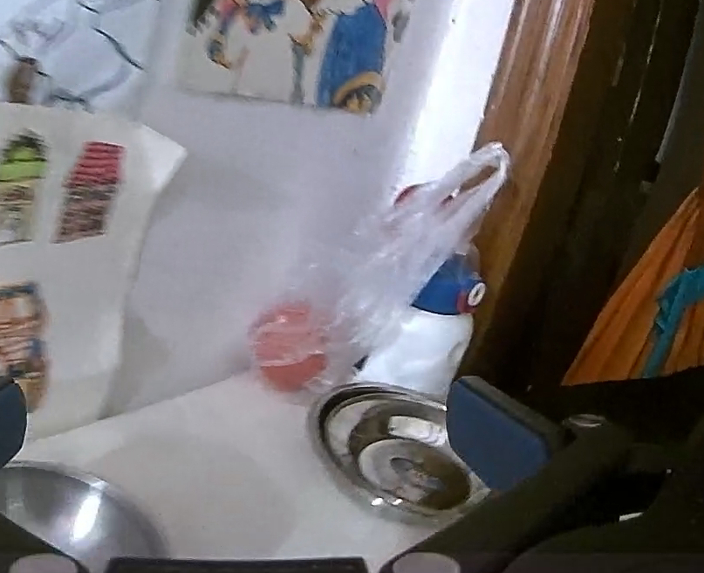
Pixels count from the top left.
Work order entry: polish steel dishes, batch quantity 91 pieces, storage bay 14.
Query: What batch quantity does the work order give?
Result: 91 pieces
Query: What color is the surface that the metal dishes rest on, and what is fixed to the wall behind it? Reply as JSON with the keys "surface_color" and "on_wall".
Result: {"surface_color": "white", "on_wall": "pictures on paper"}
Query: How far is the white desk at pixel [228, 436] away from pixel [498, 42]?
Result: 17.3 in
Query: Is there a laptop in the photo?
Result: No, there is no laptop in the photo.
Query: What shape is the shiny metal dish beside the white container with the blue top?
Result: Round and shallow
